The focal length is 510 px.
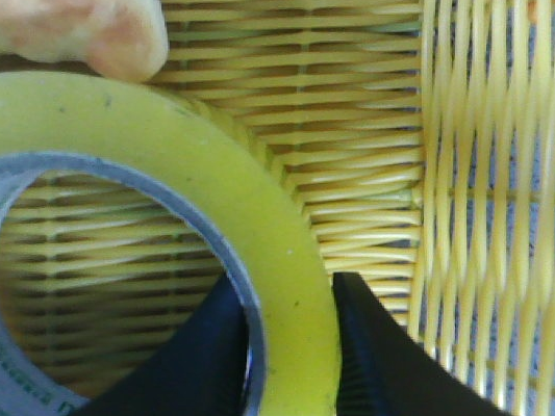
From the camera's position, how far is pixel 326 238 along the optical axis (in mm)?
154

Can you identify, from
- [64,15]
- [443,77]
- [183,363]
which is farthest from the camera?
[443,77]

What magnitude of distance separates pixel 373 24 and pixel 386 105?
0.075 ft

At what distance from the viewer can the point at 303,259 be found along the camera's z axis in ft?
0.32

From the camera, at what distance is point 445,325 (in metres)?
0.15

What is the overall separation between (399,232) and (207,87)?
7.1 cm

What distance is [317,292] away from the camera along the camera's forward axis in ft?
0.32

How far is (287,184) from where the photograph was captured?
0.12m

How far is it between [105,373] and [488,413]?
0.12 metres

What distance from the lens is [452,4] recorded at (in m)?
0.14

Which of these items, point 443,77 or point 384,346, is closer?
point 384,346

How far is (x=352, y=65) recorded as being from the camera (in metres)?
0.14

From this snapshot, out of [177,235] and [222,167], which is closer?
[222,167]

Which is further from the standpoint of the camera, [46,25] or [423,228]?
[423,228]

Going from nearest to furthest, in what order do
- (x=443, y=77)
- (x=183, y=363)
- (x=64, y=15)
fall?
(x=183, y=363)
(x=64, y=15)
(x=443, y=77)

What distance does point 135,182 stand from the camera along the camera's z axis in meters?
0.10

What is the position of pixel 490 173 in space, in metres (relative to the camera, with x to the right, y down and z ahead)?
(0.055, -0.009, 0.132)

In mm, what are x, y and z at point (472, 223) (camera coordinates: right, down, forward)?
(53, 4, 140)

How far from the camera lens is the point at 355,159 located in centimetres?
14.9

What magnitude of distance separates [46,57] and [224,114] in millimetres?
44

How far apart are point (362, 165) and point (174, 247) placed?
0.06 m

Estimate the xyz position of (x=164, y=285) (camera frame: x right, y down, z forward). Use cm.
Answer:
(-3.4, 2.3, 15.5)
